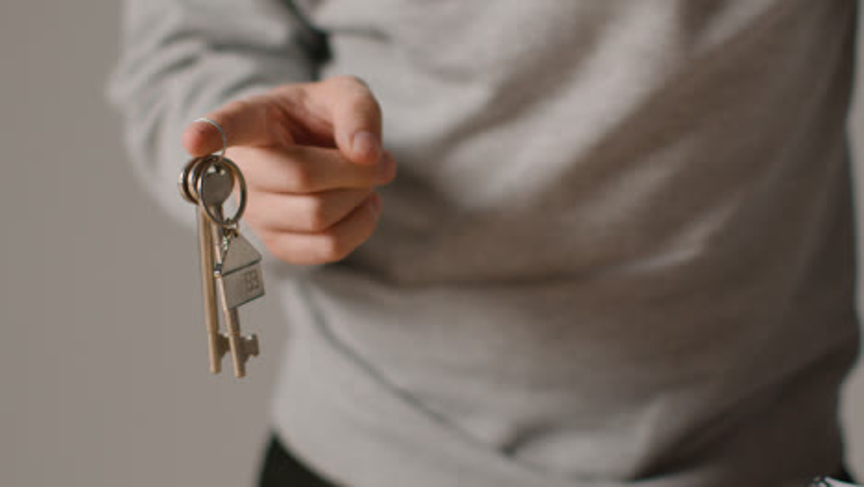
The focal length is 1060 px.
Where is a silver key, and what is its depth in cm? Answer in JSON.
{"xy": [222, 257], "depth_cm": 34.8}
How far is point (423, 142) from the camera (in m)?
0.511
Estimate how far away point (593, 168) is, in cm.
48.5
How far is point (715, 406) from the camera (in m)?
0.505
